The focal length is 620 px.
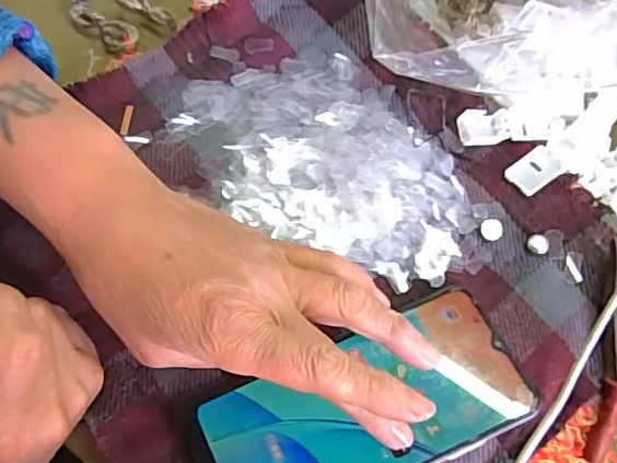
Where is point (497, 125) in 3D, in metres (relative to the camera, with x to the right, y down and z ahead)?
(0.108, -0.060, 0.380)

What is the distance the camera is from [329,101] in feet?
1.229

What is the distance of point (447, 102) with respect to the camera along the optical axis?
0.381 metres

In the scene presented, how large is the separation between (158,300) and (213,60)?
0.656 ft

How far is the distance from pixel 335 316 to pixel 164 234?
8.0 cm

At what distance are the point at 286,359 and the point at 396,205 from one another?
0.142 metres

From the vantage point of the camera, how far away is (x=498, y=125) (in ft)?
1.246

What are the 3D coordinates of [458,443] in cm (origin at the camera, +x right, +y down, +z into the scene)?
(7.0, 10.1, 29.4)

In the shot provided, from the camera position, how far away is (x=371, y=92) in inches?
15.12

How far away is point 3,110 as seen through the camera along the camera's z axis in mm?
248

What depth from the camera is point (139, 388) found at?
0.986 feet

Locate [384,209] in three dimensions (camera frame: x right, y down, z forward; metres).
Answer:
(0.040, -0.011, 0.344)

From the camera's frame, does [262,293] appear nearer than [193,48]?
Yes

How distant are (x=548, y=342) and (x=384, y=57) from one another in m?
0.169

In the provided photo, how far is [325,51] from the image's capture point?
0.395 metres

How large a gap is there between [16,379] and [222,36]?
248mm

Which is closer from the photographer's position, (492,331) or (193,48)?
(492,331)

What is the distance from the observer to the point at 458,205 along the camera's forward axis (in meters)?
0.355

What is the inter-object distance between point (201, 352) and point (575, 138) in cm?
27.0

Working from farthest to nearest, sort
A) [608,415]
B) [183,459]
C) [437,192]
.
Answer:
1. [437,192]
2. [608,415]
3. [183,459]

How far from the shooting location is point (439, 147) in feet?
1.225

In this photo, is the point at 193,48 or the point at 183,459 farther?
the point at 193,48

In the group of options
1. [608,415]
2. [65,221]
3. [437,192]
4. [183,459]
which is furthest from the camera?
[437,192]
